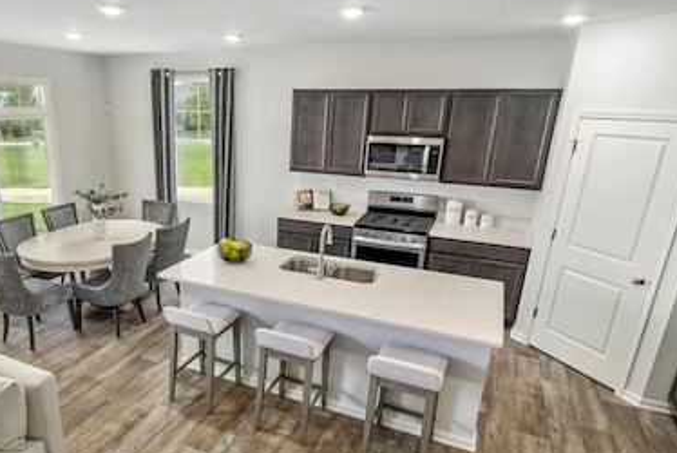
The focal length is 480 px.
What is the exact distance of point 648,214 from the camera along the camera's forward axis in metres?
3.82

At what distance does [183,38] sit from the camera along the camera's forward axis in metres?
4.65

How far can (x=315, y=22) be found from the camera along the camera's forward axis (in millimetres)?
3872

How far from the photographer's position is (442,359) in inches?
117

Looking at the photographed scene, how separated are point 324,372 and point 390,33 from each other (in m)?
3.04

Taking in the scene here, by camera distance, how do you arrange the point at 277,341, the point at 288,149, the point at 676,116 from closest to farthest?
the point at 277,341 → the point at 676,116 → the point at 288,149

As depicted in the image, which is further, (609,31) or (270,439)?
(609,31)

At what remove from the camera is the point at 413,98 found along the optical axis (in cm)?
507

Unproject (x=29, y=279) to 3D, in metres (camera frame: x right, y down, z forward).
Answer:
(-2.87, 0.49, 4.04)

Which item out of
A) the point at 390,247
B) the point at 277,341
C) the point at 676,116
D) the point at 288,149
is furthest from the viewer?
the point at 288,149

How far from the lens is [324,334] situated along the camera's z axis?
3126 millimetres

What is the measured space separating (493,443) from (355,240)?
235 centimetres

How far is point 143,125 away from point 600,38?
196 inches

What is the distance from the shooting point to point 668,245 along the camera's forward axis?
372 centimetres

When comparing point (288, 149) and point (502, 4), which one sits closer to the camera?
point (502, 4)

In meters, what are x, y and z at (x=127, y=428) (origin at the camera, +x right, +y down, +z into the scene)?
(-1.41, 1.35, 2.93)

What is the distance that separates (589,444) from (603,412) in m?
0.48

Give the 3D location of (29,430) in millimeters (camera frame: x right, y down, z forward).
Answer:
(-1613, 1066, 2205)

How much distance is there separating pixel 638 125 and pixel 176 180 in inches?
193

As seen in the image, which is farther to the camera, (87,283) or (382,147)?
(382,147)

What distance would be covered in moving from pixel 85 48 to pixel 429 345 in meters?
4.88

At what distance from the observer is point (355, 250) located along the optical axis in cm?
510

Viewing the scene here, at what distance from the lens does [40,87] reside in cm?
531
